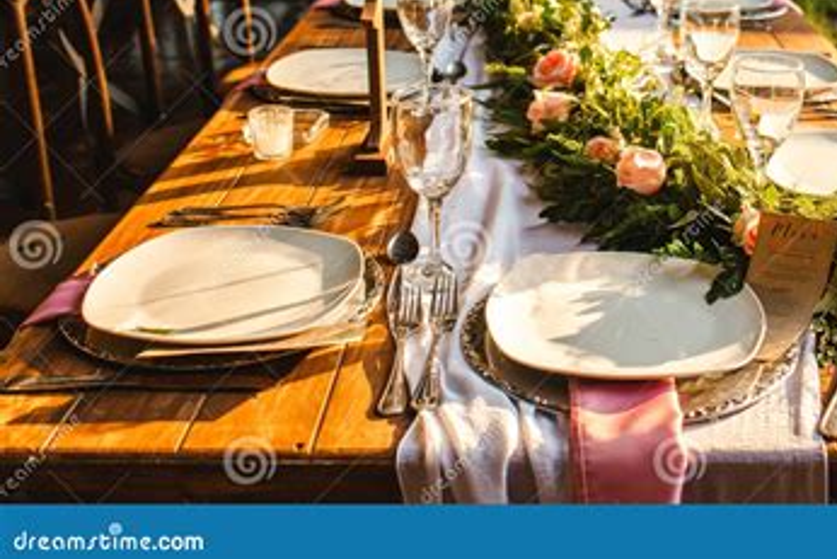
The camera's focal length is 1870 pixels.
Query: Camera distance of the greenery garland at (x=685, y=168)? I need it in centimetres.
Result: about 189.5 centimetres
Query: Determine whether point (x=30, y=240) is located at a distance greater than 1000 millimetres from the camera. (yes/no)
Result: yes
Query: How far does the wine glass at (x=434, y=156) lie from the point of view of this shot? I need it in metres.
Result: about 1.771 metres
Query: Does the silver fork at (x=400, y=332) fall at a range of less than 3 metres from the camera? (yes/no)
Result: yes
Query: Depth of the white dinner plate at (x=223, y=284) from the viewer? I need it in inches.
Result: about 71.3 inches
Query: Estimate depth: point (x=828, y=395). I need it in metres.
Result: about 1.650 metres
